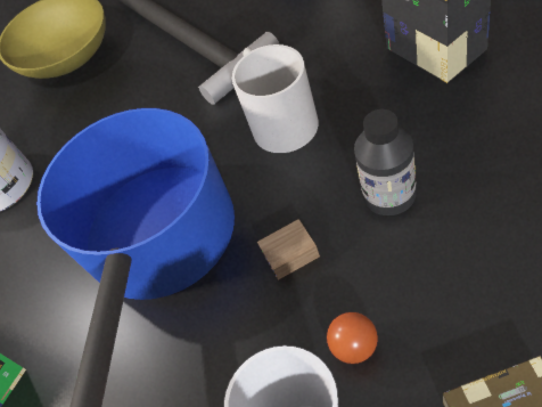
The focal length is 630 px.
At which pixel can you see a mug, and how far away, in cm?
(281, 111), 64.7 cm

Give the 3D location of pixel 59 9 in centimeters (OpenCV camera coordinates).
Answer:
(-29.4, -27.0, 90.6)

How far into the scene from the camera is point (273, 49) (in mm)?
673

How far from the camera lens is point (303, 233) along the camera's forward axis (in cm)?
60.9

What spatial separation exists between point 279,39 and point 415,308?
1.334 ft

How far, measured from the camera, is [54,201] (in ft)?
2.08

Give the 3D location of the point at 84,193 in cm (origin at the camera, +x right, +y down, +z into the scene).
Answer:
(-19.8, -1.1, 68.2)

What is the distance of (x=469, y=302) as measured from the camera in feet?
1.81

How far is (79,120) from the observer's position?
80.6cm

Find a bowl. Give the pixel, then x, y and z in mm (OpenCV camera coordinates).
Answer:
(52, 35), at (-305, -234, 908)

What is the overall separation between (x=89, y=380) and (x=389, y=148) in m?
0.31

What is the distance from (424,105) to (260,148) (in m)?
0.19

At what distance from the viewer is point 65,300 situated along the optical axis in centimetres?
65.4

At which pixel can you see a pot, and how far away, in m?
[124, 208], 0.701 m

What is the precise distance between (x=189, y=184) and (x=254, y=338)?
201 mm

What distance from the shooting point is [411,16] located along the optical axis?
674 mm

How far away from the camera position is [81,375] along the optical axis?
0.47 meters
